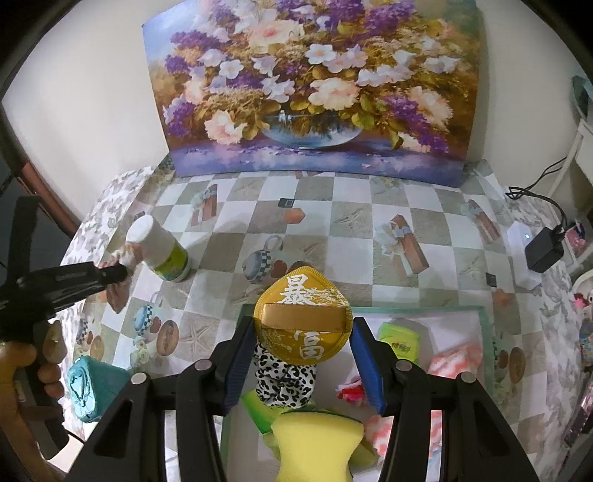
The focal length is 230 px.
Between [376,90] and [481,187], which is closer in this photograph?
[376,90]

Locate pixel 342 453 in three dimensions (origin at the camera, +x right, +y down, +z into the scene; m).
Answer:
(0.034, 0.157, 0.134)

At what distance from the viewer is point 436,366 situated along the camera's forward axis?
18.5 centimetres

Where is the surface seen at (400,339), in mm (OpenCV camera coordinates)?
(100, 79, 203)

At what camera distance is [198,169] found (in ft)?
1.38

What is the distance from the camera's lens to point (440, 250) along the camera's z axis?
0.914 feet

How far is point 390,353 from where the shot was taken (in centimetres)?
8.1

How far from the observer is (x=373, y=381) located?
0.232ft

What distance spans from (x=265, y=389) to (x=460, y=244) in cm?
31.9

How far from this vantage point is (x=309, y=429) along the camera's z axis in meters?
0.15

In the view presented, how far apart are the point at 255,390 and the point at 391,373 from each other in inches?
7.02

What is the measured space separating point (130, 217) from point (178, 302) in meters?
0.26

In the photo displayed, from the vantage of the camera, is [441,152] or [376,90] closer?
[376,90]

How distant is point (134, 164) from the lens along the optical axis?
20.67 inches

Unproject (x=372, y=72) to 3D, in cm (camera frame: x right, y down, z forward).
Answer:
(10.7, -28.1, 24.0)

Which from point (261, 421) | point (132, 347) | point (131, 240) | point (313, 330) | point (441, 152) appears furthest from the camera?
point (441, 152)

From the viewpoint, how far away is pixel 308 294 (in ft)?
0.36

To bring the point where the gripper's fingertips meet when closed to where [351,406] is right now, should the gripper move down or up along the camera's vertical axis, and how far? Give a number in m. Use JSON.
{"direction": "down", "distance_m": 0.115}

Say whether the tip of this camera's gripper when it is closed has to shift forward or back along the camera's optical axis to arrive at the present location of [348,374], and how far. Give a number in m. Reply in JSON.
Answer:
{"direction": "forward", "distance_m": 0.089}

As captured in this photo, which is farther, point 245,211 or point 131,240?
point 245,211

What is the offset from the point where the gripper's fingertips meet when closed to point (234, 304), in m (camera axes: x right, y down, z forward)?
(-0.086, 0.019, 0.151)

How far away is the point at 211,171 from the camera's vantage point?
423mm

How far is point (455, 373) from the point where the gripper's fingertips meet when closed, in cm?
16.3

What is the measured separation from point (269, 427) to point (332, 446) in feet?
0.23

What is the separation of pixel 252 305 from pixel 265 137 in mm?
287

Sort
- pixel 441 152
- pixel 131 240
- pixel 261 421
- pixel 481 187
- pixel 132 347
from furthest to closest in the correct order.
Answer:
pixel 481 187
pixel 441 152
pixel 132 347
pixel 131 240
pixel 261 421

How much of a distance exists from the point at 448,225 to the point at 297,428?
0.33 m
